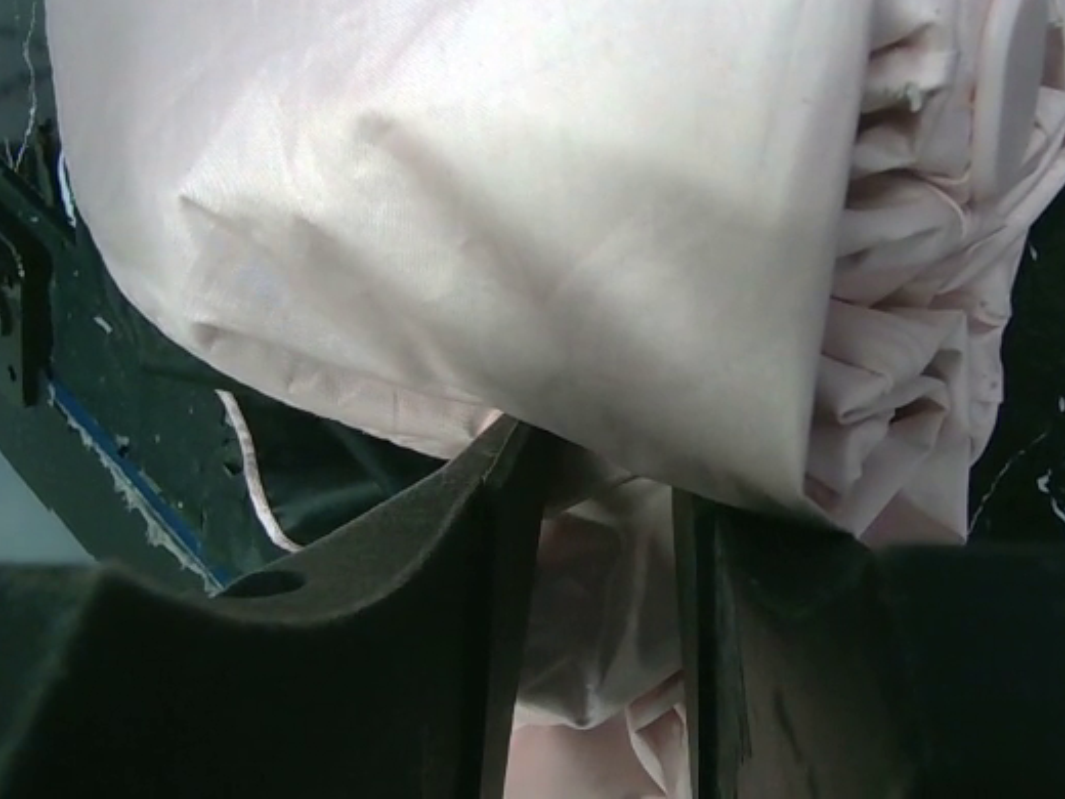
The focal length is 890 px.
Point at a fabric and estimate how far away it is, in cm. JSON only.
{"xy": [574, 107], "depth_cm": 8.1}
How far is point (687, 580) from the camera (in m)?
0.118
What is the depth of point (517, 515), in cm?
11.9
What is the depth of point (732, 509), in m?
0.096
